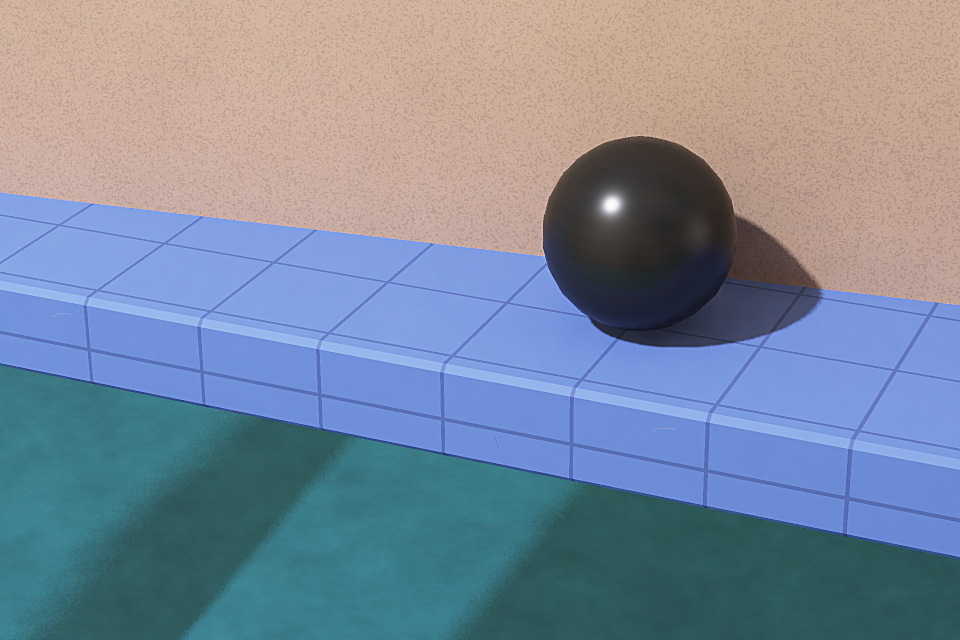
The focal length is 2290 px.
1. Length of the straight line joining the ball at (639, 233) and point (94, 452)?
157.9 cm.
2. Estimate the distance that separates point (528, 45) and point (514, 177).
4.4 cm.
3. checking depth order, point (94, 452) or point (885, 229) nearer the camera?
Point (885, 229).
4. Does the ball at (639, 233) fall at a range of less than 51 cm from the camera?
No.
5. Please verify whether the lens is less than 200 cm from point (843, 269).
Yes.
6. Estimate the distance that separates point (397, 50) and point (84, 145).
12.0 cm.
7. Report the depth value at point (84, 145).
76.2 cm.
